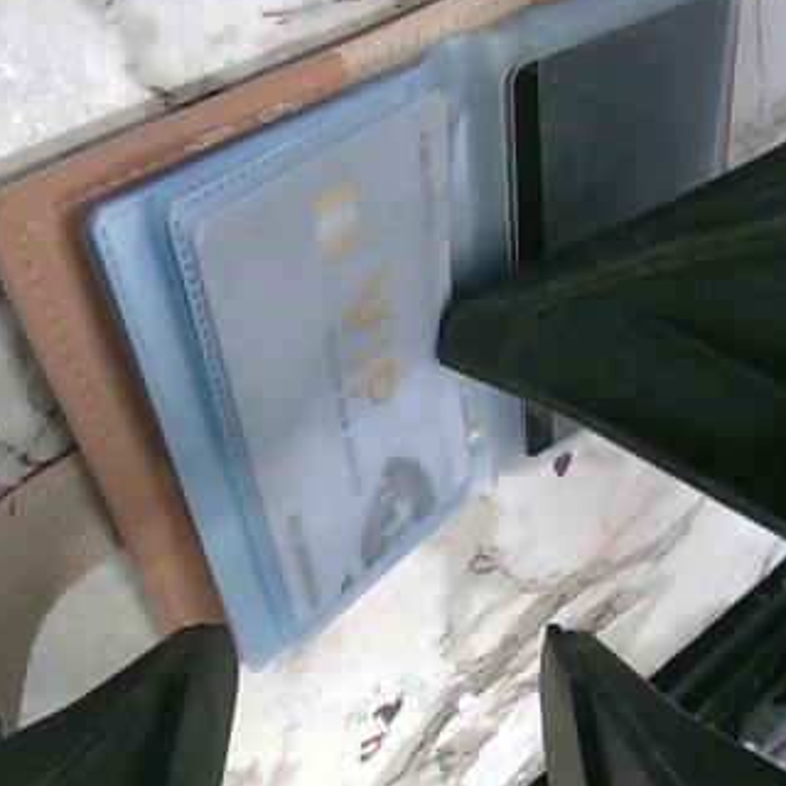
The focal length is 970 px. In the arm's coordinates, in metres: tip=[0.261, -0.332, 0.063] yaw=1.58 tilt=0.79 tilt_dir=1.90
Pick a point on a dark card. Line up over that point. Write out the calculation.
Dark card: pixel (617, 99)
Spot straight below the gripper: (255, 551)
Offset right in the image ≈ 0.088 m
Offset up in the image ≈ 0.061 m
Image right, in the arm's axes = (cos(yaw), sin(yaw)) = (cos(1.58), sin(1.58)) = (-0.009, 1.000)
Image up, in the arm's axes = (-sin(yaw), cos(yaw)) = (-1.000, -0.009)
Move = offset right * image right + offset up * image up = 0.088 * (-0.009, 1.000) + 0.061 * (-1.000, -0.009) = (-0.062, 0.087) m
New position = tip + move = (0.261, -0.332) + (-0.062, 0.087) = (0.199, -0.245) m
Distance to move = sqrt((-0.062)^2 + 0.087^2) = 0.107 m
Already lined up (within 0.02 m)? 0.107 >= 0.02, so no
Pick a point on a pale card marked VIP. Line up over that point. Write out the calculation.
Pale card marked VIP: pixel (335, 369)
Spot straight below the gripper: (255, 551)
Offset right in the image ≈ 0.021 m
Offset up in the image ≈ 0.028 m
Image right, in the arm's axes = (cos(yaw), sin(yaw)) = (cos(1.58), sin(1.58)) = (-0.009, 1.000)
Image up, in the arm's axes = (-sin(yaw), cos(yaw)) = (-1.000, -0.009)
Move = offset right * image right + offset up * image up = 0.021 * (-0.009, 1.000) + 0.028 * (-1.000, -0.009) = (-0.028, 0.021) m
New position = tip + move = (0.261, -0.332) + (-0.028, 0.021) = (0.233, -0.311) m
Distance to move = sqrt((-0.028)^2 + 0.021^2) = 0.035 m
Already lined up (within 0.02 m)? 0.035 >= 0.02, so no
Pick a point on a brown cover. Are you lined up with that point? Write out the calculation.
Brown cover: pixel (40, 246)
Spot straight below the gripper: (255, 551)
Offset right in the image ≈ -0.021 m
Offset up in the image ≈ 0.059 m
Image right, in the arm's axes = (cos(yaw), sin(yaw)) = (cos(1.58), sin(1.58)) = (-0.009, 1.000)
Image up, in the arm's axes = (-sin(yaw), cos(yaw)) = (-1.000, -0.009)
Move = offset right * image right + offset up * image up = -0.021 * (-0.009, 1.000) + 0.059 * (-1.000, -0.009) = (-0.059, -0.022) m
New position = tip + move = (0.261, -0.332) + (-0.059, -0.022) = (0.202, -0.354) m
Distance to move = sqrt((-0.059)^2 + (-0.022)^2) = 0.063 m
Lined up (within 0.02 m)? 0.063 >= 0.02, so no
